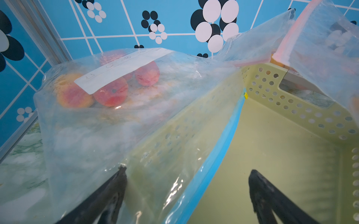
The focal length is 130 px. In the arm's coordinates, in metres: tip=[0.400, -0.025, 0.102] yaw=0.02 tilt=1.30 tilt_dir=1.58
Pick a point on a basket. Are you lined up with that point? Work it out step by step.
Basket: at (272, 147)
Where the gripper would land, going straight down: (182, 206)
Error right in the picture ≈ 0.155 m
Error up in the picture ≈ 0.079 m
Picture right, in the arm's axes = (cos(yaw), sin(yaw)) = (cos(0.02), sin(0.02)) = (1.000, 0.020)
Picture up, in the arm's axes = (-sin(yaw), cos(yaw)) = (-0.020, 1.000)
Move = error right × picture right + error up × picture up = 0.155 × (1.000, 0.020) + 0.079 × (-0.020, 1.000) = (0.153, 0.082) m
New position = tip + move = (0.400, -0.025) + (0.153, 0.082) = (0.553, 0.057) m
Length of the move = √(0.153² + 0.082²) = 0.174 m
Lined up (within 0.02 m)? 0.174 ≥ 0.02, so no
